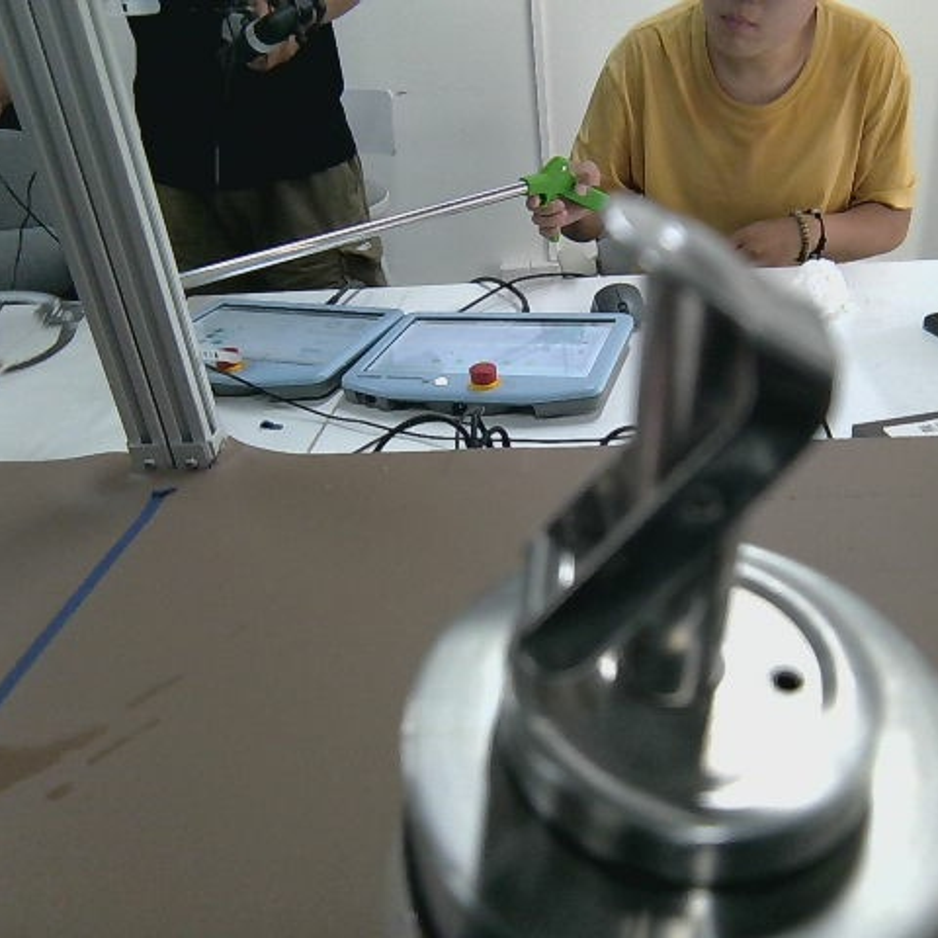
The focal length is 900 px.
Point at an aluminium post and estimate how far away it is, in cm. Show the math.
Position in the image: (106, 233)
Edge pixels: (64, 244), (160, 212)
Size in the image = √((160 - 64)² + (244 - 212)²) = 101 px
True size ≈ 6.7 cm
Depth = focal length × true size / size in the image = 900 × 6.7 / 101 = 59.7 cm
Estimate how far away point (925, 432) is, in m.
0.73
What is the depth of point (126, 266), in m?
0.60
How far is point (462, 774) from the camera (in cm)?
16.5
